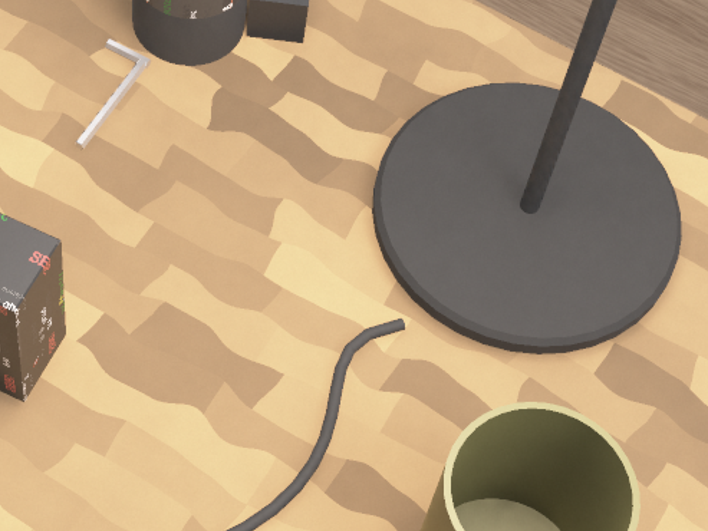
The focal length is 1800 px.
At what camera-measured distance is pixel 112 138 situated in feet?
2.993

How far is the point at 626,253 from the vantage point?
895mm

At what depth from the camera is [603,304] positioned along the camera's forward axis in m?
0.879

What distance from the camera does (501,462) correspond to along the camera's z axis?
79.6 centimetres

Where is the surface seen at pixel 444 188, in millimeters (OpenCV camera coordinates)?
(45, -38, 902)

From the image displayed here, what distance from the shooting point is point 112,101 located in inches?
36.13

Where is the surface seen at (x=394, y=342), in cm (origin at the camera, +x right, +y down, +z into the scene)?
(1.9, 3.7, 87.1)

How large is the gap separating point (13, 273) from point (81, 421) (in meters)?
0.097

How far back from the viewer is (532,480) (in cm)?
80.9

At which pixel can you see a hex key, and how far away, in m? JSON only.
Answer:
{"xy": [118, 94], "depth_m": 0.920}

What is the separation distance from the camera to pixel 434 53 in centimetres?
96.2

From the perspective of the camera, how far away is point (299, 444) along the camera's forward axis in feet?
2.751
